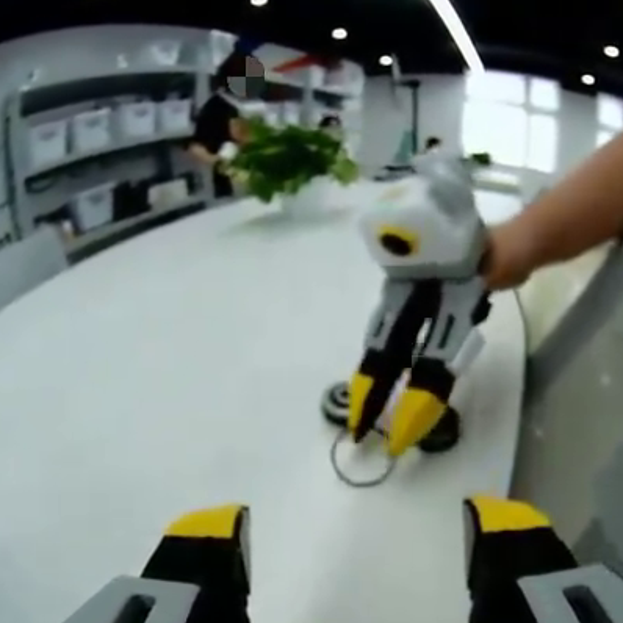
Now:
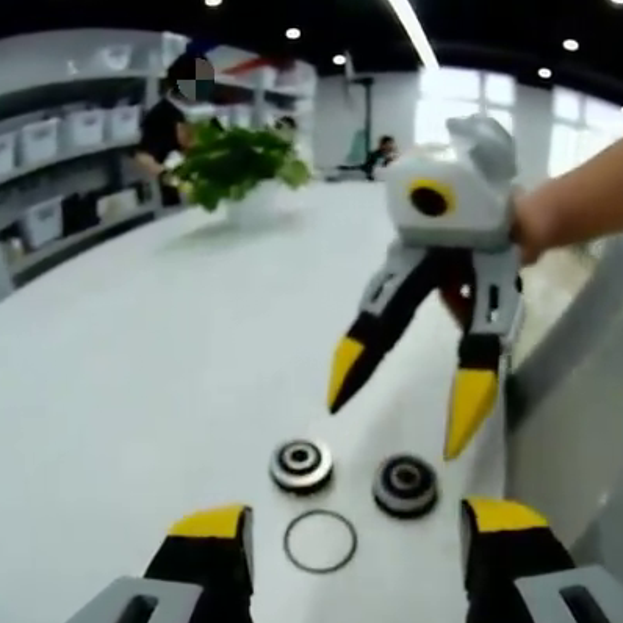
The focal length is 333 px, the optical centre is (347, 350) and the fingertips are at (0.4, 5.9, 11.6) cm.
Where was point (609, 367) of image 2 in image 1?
[612, 355]
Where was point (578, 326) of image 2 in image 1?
[587, 311]
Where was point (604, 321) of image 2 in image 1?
[609, 309]
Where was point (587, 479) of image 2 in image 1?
[592, 462]
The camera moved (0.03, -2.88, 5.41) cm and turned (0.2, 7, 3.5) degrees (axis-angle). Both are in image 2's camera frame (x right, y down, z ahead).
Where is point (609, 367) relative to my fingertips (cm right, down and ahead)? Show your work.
Match in image 1: (612, 355)
Lens distortion: significant, but it mostly cancels in the depth
Corrected for the turn = (612, 355) rotated by (-0.2, -7, -3.5) degrees = (551, 342)
Disparity in x = 551 - 609 = -58 px
Pixels from centre = 551 - 347 = 204 px
Depth = (focal length * move right - pixels from centre * move ahead) / disparity = (333 * 0.03 - 204 * 5.41) / (-58) = (9.99 - 1103.64) / (-58) = -1093.65 / (-58) = 18.9 cm
Right of the camera: about 19.3 cm
Down from the camera: about 1.2 cm
Offset = (right, down, depth) - fingertips = (19.3, 1.2, 18.9) - (0.4, 5.9, 11.6) = (18.9, -4.7, 7.3) cm
Between the fingers? no
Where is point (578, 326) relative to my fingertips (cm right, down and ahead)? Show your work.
Match in image 1: (587, 311)
Lens distortion: too large to triangulate
Depth: about 24.0 cm
Right of the camera: about 20.2 cm
Down from the camera: about -2.1 cm
Offset = (right, down, depth) - fingertips = (20.2, -2.1, 24.0) - (0.4, 5.9, 11.6) = (19.8, -8.0, 12.4) cm
Between the fingers? no
